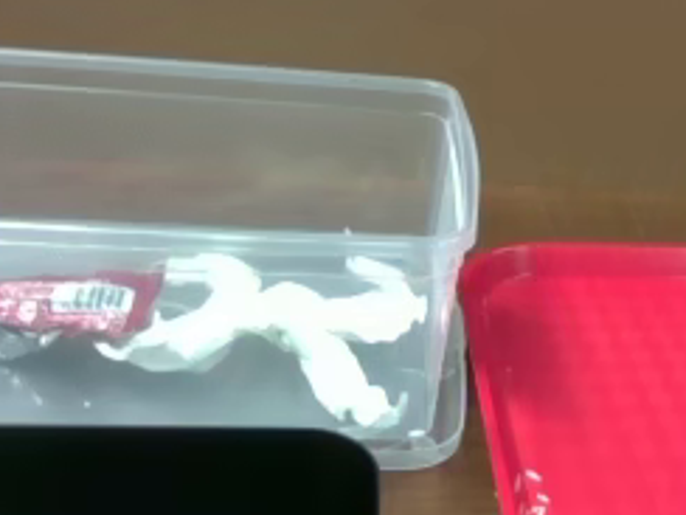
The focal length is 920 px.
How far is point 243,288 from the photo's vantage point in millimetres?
330

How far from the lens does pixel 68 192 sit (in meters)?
0.513

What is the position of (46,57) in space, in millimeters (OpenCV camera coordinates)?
(-138, -95, 483)

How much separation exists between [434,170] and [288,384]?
0.164 m

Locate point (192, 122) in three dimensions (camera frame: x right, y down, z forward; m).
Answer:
(-0.072, -0.067, 0.489)

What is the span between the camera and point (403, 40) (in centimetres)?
58.4

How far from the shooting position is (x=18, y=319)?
0.344 m

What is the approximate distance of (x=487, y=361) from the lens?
16.68 inches

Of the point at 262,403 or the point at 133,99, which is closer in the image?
the point at 262,403

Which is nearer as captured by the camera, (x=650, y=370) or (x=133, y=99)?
(x=650, y=370)

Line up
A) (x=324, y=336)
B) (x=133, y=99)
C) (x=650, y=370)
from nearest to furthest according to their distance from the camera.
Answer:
(x=324, y=336), (x=650, y=370), (x=133, y=99)

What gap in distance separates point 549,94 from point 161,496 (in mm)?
376

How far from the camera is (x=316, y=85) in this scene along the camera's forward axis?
47.3 centimetres

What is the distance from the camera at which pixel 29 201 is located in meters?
0.517

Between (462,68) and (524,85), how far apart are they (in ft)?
0.137

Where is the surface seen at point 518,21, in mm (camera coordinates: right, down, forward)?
(111, -149, 572)

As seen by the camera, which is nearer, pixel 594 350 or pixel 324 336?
pixel 324 336

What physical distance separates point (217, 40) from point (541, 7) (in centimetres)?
19.9

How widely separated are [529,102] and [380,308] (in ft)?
1.010

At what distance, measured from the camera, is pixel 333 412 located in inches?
14.40

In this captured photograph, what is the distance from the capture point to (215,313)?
13.29 inches

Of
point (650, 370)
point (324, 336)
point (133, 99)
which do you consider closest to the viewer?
point (324, 336)

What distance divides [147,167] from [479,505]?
0.843ft
